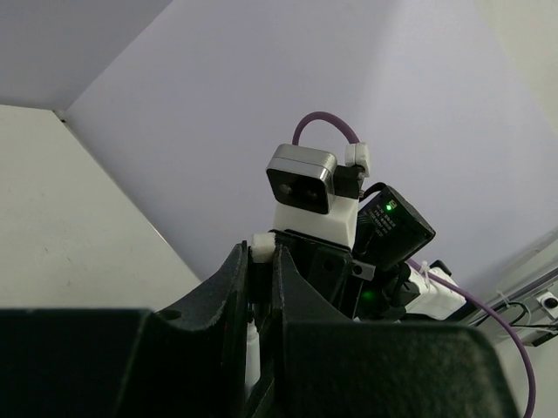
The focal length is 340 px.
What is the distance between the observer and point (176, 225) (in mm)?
866

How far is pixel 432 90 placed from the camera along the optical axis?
29.66 inches

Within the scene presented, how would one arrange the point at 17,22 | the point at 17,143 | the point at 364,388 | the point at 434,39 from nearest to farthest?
the point at 364,388 < the point at 17,22 < the point at 17,143 < the point at 434,39

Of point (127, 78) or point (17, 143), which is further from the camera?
point (127, 78)

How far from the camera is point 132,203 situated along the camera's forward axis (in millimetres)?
807

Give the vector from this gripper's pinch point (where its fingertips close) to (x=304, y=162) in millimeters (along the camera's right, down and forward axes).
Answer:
(23, -48, 63)

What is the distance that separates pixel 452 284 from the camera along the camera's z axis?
0.485 meters

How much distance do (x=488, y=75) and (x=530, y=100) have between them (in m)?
0.108

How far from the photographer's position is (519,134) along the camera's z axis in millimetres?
756

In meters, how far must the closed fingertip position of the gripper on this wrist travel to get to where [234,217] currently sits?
0.707

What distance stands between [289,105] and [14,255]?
23.25 inches

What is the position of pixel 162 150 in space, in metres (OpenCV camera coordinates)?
(-0.281, -0.149, 0.831)

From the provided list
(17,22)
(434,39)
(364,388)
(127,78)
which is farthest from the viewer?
(127,78)

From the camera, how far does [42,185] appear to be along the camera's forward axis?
1.966ft

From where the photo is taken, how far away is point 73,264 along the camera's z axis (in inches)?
21.49

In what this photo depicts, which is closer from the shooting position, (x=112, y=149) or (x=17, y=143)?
(x=17, y=143)

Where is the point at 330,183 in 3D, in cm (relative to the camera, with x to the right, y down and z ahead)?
(3.2, -1.7, 21.2)

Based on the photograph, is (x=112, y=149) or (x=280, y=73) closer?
(x=280, y=73)

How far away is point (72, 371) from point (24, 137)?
0.778m

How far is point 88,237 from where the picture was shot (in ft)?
2.010

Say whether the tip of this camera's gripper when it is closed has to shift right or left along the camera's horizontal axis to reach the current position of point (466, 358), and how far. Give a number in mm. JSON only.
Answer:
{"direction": "right", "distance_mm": 24}

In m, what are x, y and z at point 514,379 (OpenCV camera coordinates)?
(0.658, 0.467, 0.936)

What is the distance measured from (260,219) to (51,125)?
0.506 m

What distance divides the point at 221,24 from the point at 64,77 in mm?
359

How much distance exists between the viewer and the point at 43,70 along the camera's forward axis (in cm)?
66.3

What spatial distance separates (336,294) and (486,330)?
0.792 metres

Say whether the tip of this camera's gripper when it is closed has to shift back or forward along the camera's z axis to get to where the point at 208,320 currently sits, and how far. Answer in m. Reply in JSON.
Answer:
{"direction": "back", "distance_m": 0.077}
